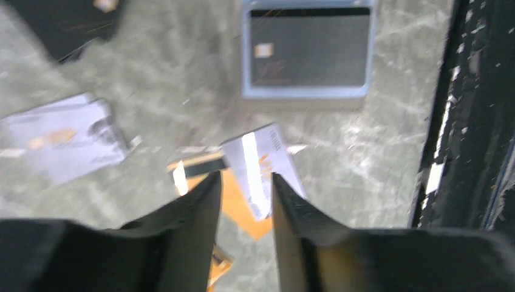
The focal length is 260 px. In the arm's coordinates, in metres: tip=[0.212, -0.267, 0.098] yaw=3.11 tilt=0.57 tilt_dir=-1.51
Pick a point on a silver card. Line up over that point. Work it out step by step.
Silver card: pixel (261, 161)
Where the gripper would land: (255, 137)
Gap right in the image ≈ 0.005 m
Gap up in the image ≈ -0.023 m
Image right, in the arm's axes = (cos(yaw), sin(yaw)) = (cos(3.11), sin(3.11)) = (-1.000, 0.032)
Image up, in the arm's axes = (-sin(yaw), cos(yaw)) = (-0.032, -1.000)
Move = gap right × image right + gap up × image up = 0.005 × (-1.000, 0.032) + (-0.023) × (-0.032, -1.000) = (-0.004, 0.023) m
New position = tip + move = (0.212, -0.267) + (-0.004, 0.023) = (0.208, -0.244) m
Length of the move = √((-0.004)² + 0.023²) = 0.023 m
Already lined up (within 0.02 m)? 0.023 ≥ 0.02, so no
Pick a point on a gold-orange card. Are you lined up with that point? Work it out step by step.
Gold-orange card: pixel (239, 209)
Where the gripper would land: (255, 137)
Gap right in the image ≈ -0.016 m
Gap up in the image ≈ -0.075 m
Image right, in the arm's axes = (cos(yaw), sin(yaw)) = (cos(3.11), sin(3.11)) = (-1.000, 0.032)
Image up, in the arm's axes = (-sin(yaw), cos(yaw)) = (-0.032, -1.000)
Move = gap right × image right + gap up × image up = -0.016 × (-1.000, 0.032) + (-0.075) × (-0.032, -1.000) = (0.018, 0.074) m
New position = tip + move = (0.212, -0.267) + (0.018, 0.074) = (0.230, -0.193) m
Length of the move = √(0.018² + 0.074²) = 0.076 m
Lined up (within 0.02 m)? 0.076 ≥ 0.02, so no
